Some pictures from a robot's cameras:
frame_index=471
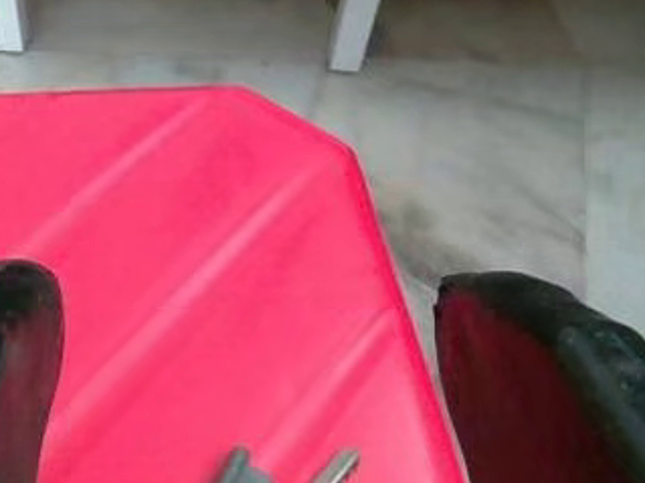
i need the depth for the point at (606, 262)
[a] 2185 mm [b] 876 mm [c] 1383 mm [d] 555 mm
[b] 876 mm
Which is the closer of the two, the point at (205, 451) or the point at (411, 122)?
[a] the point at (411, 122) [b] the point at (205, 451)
[b] the point at (205, 451)
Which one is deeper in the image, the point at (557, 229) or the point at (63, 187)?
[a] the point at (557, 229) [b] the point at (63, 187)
[a] the point at (557, 229)
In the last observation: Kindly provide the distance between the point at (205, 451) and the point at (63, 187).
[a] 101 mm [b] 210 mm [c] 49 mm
[a] 101 mm
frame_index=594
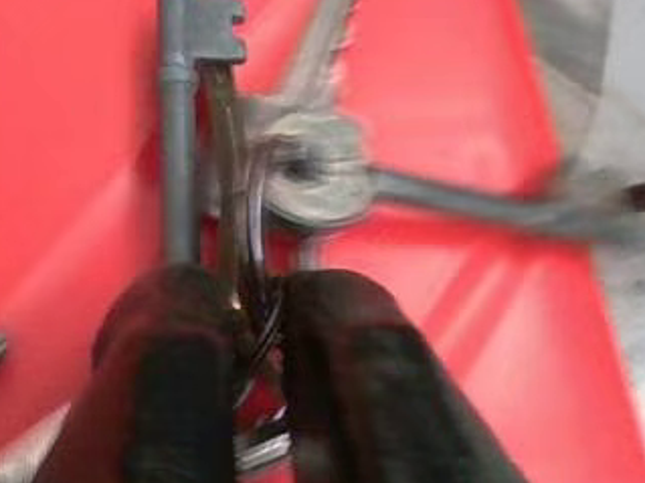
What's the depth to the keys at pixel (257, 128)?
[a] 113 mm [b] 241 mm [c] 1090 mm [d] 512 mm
[a] 113 mm
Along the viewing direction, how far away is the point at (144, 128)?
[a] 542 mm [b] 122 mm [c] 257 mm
[b] 122 mm
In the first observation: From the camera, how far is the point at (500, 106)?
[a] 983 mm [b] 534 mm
[a] 983 mm
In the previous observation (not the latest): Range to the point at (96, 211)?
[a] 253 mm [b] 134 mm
[a] 253 mm
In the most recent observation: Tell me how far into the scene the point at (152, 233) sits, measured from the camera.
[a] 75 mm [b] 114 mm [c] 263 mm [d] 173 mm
[b] 114 mm
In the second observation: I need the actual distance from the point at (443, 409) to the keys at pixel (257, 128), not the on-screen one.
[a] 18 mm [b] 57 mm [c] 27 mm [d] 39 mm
[b] 57 mm
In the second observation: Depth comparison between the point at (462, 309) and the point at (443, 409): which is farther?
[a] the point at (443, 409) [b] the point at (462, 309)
[b] the point at (462, 309)
